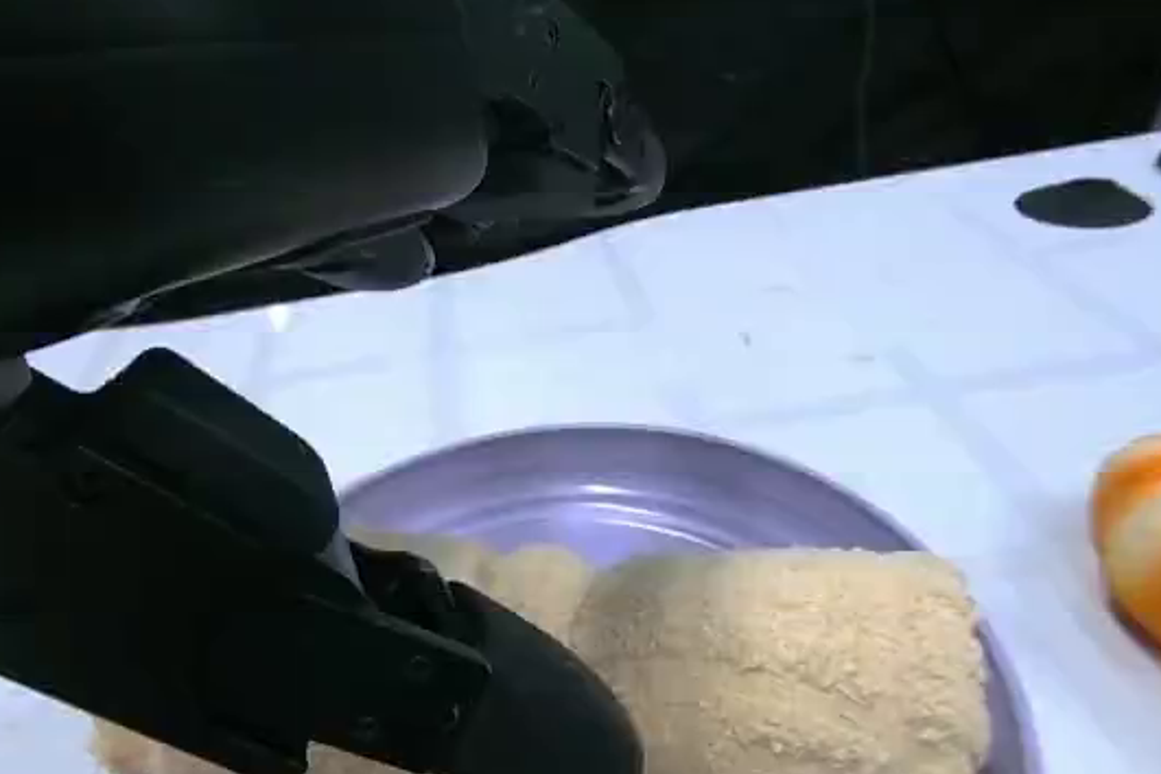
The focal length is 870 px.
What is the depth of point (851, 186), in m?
0.473
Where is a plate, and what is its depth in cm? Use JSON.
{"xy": [667, 479], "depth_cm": 27.1}
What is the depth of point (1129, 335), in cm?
31.0
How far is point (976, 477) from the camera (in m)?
0.263
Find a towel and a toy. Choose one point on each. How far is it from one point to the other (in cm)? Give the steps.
Towel: at (775, 711), depth ≈ 14.9 cm
Toy: at (1146, 547), depth ≈ 20.2 cm
Offset across the image ≈ 10.7 cm
Depth offset = 20.2 - 14.9 = 5.3 cm
Straight-line distance = sqrt(offset across the image^2 + depth offset^2) = sqrt(10.7^2 + 5.3^2) = 11.9 cm
